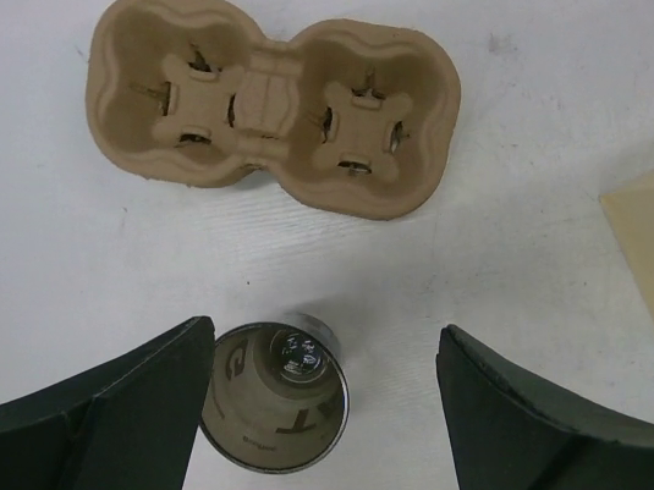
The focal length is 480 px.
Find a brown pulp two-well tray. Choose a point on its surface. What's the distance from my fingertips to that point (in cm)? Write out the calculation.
Where the fingertips would meet: at (323, 332), depth ~ 14.9 cm
Brown pulp two-well tray: at (344, 109), depth ~ 31.0 cm
Ahead = object depth - fingertip depth = 31.0 - 14.9 = 16.1 cm
Right of the fingertips ~ 0.8 cm
Down from the fingertips ~ -12.5 cm
Total distance = sqrt(ahead**2 + right**2 + down**2) = sqrt(16.1**2 + 0.8**2 + (-12.5)**2) = 20.4 cm
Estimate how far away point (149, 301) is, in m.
0.366
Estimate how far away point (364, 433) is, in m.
0.362
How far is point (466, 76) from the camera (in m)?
0.323
